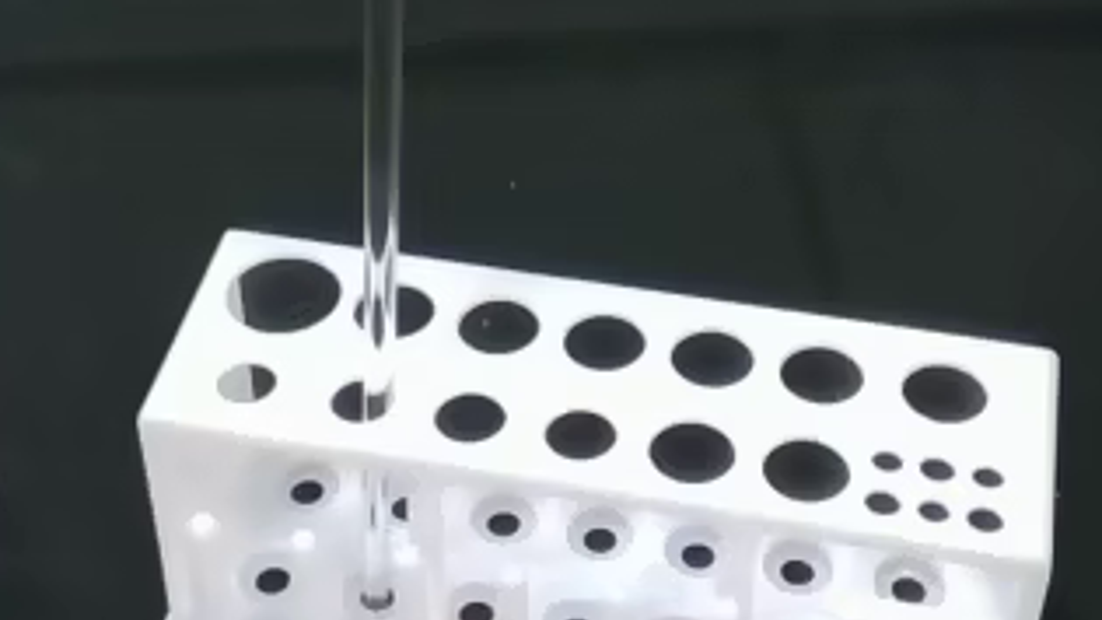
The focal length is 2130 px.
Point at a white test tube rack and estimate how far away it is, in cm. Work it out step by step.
Location: (725, 544)
Edges: (149, 473), (1037, 617)
Size in the image = √((1037 - 149)² + (617 - 473)²) = 900 px
Physical size ≈ 22.6 cm
Depth = focal length × physical size / size in the image = 2130 × 22.6 / 900 = 53.5 cm
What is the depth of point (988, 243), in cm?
71.5
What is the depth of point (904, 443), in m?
0.534
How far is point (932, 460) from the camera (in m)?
0.530
